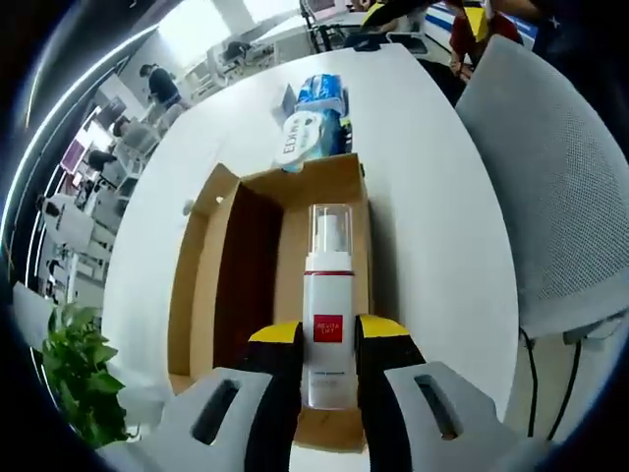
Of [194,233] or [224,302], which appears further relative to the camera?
[194,233]

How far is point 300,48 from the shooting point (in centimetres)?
168.8

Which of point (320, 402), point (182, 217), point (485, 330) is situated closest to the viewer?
point (320, 402)

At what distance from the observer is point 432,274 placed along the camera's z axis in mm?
222

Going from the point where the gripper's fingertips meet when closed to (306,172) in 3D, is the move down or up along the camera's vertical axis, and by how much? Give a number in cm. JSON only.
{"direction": "up", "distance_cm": 11.4}

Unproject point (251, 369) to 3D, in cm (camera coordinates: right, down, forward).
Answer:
(-2.7, 5.2, 6.0)

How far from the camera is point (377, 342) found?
0.078 metres

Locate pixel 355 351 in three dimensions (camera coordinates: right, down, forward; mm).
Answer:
(16, 63, 91)

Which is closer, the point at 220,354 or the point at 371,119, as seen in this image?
the point at 220,354

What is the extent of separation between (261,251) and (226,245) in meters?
0.065

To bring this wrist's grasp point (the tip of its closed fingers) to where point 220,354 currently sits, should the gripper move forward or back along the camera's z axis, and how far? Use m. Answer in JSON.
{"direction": "forward", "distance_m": 0.052}

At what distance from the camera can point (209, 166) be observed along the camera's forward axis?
1.479ft

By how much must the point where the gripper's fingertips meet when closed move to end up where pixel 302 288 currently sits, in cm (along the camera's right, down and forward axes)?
(-2.4, 2.8, 13.5)

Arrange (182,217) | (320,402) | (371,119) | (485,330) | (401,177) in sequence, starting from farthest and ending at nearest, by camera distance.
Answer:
(182,217) > (371,119) > (401,177) > (485,330) > (320,402)

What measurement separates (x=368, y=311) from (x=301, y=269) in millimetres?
132

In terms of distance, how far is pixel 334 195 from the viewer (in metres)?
0.274

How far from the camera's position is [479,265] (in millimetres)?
206

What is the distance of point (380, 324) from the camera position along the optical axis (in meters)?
0.093

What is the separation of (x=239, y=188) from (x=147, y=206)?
0.541 meters

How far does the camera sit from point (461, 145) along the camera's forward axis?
11.08 inches

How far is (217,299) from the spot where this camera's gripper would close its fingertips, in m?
0.133

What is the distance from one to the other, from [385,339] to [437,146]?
32.9 cm

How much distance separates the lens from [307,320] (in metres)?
0.100

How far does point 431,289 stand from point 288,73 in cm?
76.6

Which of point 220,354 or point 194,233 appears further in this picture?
point 194,233

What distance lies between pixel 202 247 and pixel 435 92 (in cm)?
58.7

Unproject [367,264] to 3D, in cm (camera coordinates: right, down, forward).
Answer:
(3.6, 3.0, 16.9)
